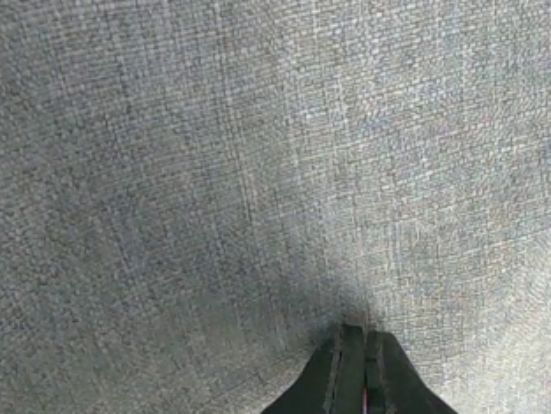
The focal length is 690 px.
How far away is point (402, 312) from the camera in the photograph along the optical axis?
0.15 meters

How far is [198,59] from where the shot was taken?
4.35 inches

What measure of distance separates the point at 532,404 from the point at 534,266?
0.163 ft

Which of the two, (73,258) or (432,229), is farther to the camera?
(432,229)

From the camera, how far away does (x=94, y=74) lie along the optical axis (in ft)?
0.35

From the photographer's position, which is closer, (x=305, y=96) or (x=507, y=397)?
(x=305, y=96)

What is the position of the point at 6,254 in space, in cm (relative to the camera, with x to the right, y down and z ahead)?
(-4.0, 0.7, 11.1)

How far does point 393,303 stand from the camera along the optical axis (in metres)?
0.14

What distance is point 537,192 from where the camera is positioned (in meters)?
0.14

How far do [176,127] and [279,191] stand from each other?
23 mm

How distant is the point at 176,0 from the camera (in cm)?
10.5

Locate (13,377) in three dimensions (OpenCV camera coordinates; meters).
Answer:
(-0.043, 0.028, 0.119)

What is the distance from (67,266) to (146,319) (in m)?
0.02

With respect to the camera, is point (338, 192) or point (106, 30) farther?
point (338, 192)

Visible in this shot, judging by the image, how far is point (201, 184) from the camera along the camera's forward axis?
12.0cm

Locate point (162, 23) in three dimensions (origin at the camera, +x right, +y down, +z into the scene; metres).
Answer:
(-0.016, -0.026, 0.106)

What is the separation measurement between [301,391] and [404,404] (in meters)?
0.02

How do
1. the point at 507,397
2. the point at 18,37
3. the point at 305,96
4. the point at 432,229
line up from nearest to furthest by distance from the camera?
the point at 18,37 → the point at 305,96 → the point at 432,229 → the point at 507,397

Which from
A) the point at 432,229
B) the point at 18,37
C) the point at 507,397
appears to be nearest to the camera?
the point at 18,37

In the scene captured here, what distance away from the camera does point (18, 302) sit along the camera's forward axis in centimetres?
11.5

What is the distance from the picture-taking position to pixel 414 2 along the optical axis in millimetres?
120

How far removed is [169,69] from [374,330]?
2.77 inches
